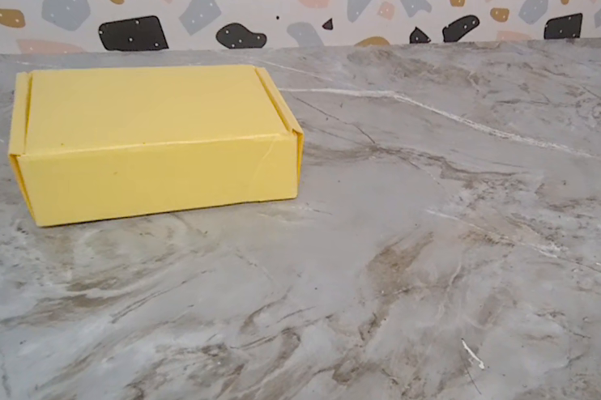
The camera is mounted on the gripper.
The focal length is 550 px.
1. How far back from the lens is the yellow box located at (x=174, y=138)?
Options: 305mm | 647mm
305mm
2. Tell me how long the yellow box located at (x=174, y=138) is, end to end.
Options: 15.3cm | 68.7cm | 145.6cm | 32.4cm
15.3cm
